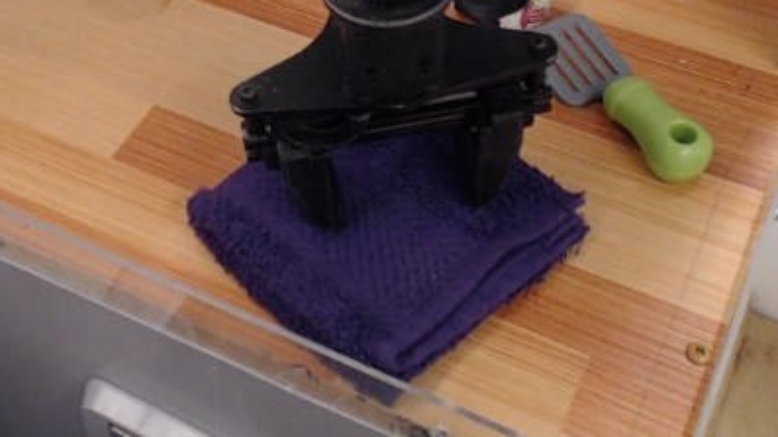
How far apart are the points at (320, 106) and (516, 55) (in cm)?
6.4
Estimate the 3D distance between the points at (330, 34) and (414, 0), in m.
0.062
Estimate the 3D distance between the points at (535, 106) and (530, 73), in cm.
1.5
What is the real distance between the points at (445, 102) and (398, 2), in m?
0.070
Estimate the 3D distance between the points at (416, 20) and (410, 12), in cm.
0.3
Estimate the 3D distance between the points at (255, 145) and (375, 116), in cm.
4.0
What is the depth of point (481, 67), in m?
0.372
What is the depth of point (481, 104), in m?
0.386
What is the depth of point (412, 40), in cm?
34.7
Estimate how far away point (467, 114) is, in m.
0.388
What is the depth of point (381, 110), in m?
0.367
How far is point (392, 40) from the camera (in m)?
0.345
